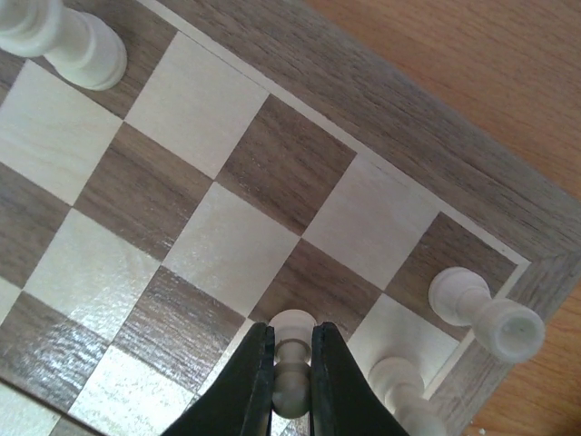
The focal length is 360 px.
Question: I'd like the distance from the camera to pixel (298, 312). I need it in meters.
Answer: The camera is 0.107 meters from pixel (298, 312).

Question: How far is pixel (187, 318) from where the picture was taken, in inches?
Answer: Close to 4.3 inches.

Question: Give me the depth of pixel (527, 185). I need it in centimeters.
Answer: Its depth is about 10.6 centimeters.

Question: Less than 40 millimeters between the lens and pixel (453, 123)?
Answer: No

